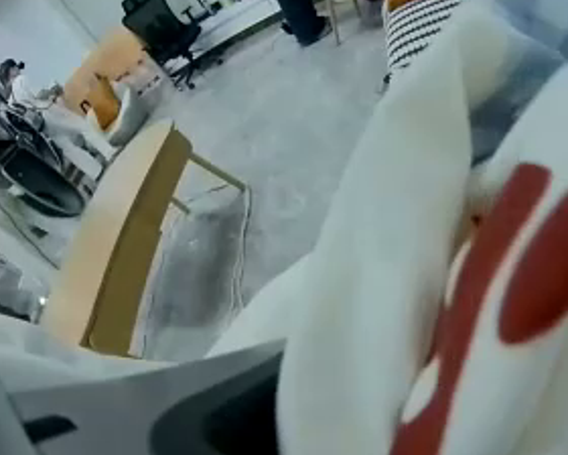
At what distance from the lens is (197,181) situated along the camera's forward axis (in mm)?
1831

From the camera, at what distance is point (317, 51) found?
1.848 meters

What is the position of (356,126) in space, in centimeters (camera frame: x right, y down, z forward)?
(28.3, -42.1, 121.6)

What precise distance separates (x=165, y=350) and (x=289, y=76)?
1646 mm

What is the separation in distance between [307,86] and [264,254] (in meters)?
1.022

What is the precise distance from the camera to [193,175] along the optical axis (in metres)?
1.910

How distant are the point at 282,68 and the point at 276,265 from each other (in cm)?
151.0

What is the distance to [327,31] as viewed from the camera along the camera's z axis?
1.920 meters

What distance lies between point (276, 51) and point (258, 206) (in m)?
1.554

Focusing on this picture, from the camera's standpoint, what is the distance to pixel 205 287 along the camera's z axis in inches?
52.08

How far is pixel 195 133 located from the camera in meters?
2.298

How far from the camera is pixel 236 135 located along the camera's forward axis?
1863 millimetres

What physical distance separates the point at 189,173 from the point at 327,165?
3.486 feet

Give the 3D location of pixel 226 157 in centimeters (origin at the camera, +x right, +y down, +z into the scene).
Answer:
(-33.5, -38.7, 178.6)

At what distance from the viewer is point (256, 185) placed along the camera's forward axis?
1451 millimetres

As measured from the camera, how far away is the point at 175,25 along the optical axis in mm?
2964

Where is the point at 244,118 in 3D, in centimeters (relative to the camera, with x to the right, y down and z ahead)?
(-26.9, -66.5, 192.2)
